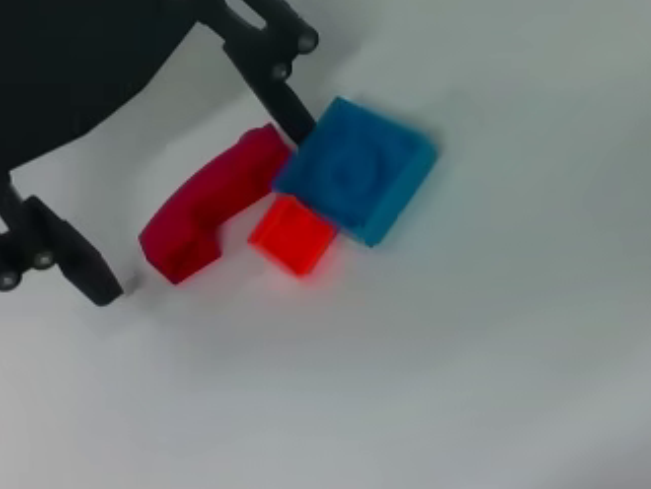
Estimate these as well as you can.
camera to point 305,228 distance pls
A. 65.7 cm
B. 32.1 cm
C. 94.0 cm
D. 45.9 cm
B. 32.1 cm
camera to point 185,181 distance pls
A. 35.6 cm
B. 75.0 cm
A. 35.6 cm
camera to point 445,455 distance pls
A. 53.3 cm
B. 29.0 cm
B. 29.0 cm
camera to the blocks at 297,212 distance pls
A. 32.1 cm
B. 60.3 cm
A. 32.1 cm
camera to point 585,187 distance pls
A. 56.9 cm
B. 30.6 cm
B. 30.6 cm
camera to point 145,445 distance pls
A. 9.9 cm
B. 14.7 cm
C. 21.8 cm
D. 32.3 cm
D. 32.3 cm
